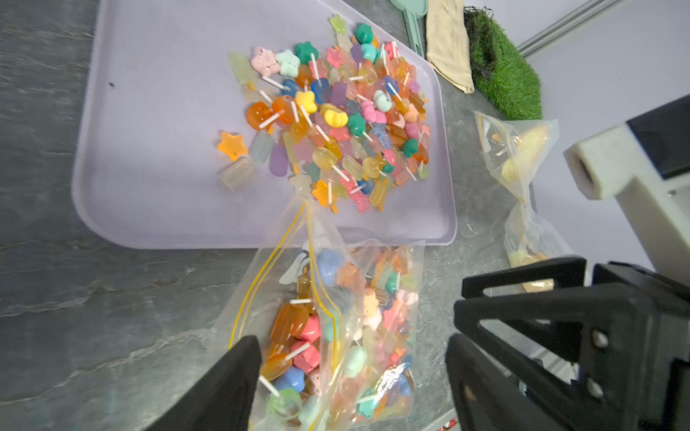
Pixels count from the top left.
How much should the claw move across and up or down to aim at the lilac plastic tray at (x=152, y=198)? Tell me briefly.
Answer:
Roughly 129 millimeters to the left and 24 millimeters up.
Is the ziploc bag at (x=312, y=327) within a radius of 50 millimeters around the gripper fingertips? Return a boolean.
Answer:
False
how far do I still have to push forward to be even with the lilac plastic tray
Tell me briefly.
Answer:
About 84 millimeters along the axis.
